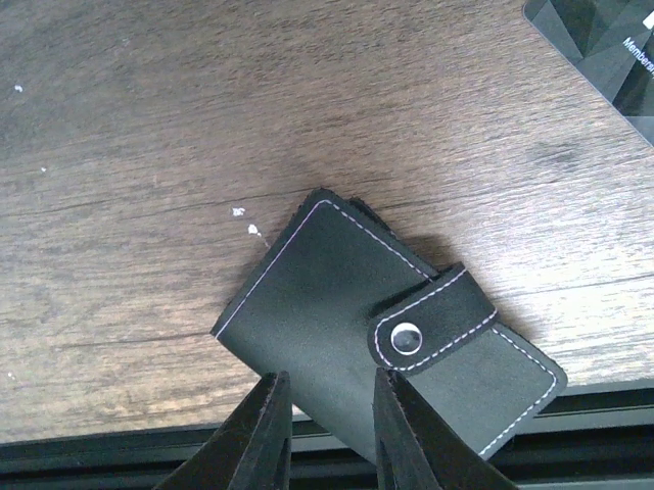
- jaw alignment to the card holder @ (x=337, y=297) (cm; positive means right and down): 0.1, -0.2
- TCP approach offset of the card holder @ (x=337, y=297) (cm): 4.0
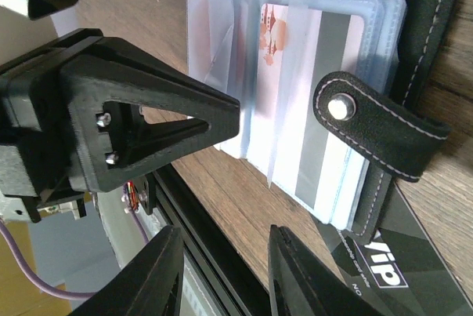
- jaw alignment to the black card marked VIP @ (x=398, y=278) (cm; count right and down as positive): 7.3, 3.7
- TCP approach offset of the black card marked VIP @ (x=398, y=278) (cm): 1.8
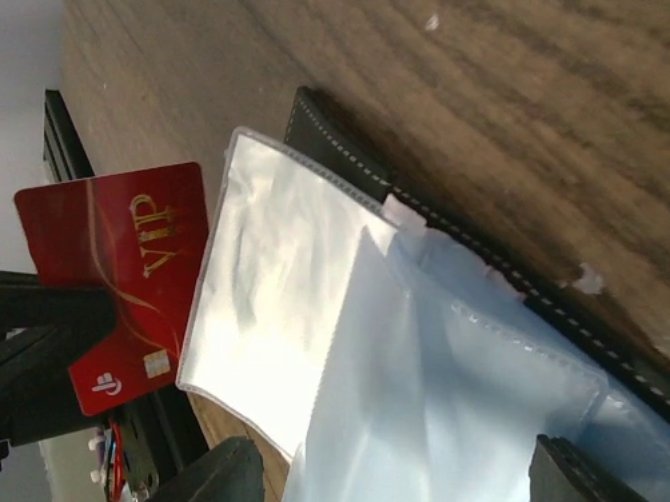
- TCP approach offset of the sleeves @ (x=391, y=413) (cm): 1.9
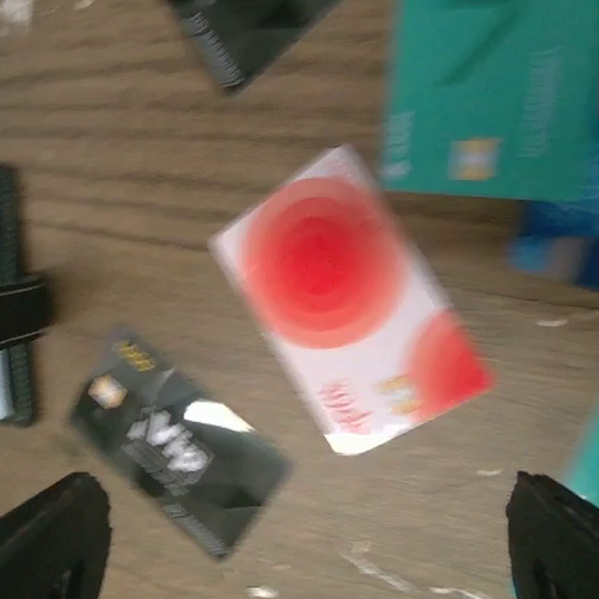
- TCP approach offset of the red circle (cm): 8.7
